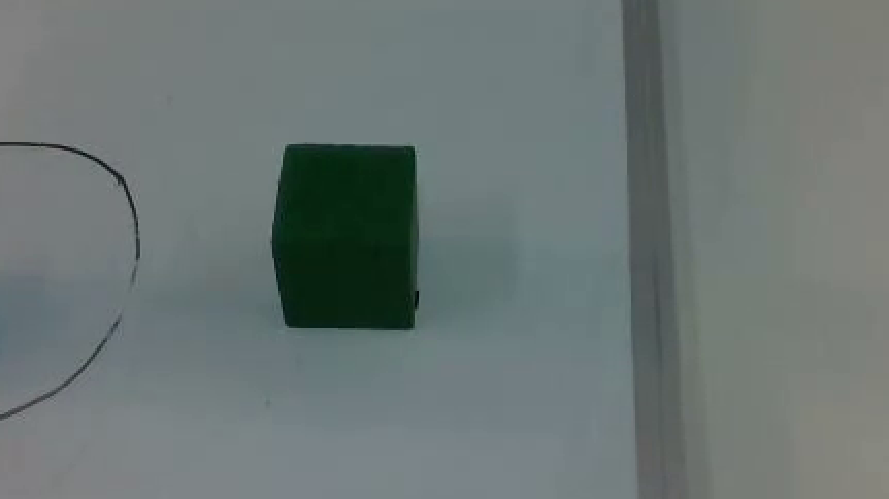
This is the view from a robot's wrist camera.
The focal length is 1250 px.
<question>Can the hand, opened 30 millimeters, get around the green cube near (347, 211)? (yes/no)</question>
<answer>no</answer>
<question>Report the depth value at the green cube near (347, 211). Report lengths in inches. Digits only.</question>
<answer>17.2</answer>
